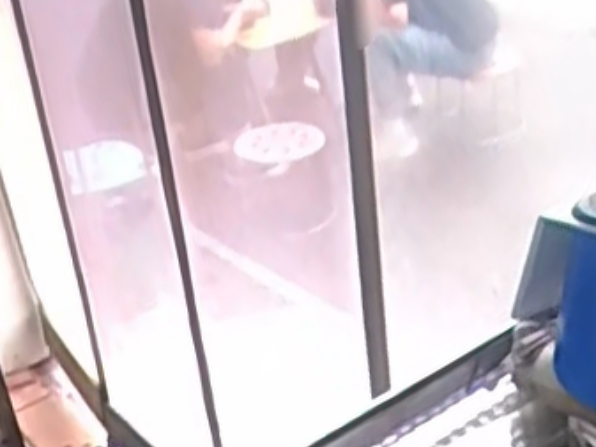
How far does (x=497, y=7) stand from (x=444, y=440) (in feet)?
6.157

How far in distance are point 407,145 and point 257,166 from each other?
1.436 feet

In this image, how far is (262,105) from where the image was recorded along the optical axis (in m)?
2.742

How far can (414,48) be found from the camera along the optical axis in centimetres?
239.9

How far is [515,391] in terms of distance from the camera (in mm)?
622

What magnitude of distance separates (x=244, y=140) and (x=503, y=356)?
220.8 centimetres

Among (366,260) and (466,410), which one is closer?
(466,410)

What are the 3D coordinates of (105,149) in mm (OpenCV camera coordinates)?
(-459, -177, 2536)

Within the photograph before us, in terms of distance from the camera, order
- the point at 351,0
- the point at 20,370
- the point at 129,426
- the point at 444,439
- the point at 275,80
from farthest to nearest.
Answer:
the point at 275,80 > the point at 20,370 > the point at 129,426 > the point at 351,0 > the point at 444,439

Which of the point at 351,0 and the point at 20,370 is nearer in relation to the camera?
the point at 351,0

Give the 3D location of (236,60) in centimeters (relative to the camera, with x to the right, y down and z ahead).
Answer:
(-15.0, -39.4, 258.7)

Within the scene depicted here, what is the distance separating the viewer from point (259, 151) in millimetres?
2880

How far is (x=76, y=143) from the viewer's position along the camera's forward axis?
8.111ft

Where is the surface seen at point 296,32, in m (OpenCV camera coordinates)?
(-0.005, -0.502, 2.805)

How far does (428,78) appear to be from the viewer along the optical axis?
2544 mm

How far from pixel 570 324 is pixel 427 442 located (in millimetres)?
105

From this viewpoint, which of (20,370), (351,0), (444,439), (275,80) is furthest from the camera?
(275,80)

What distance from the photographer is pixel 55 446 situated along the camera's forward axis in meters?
2.119

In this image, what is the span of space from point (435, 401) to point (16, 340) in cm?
185.3

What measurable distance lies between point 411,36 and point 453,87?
299 mm

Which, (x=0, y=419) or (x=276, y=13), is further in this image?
(x=276, y=13)

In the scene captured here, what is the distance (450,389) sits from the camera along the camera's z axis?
630 mm

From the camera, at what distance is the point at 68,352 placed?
2324mm
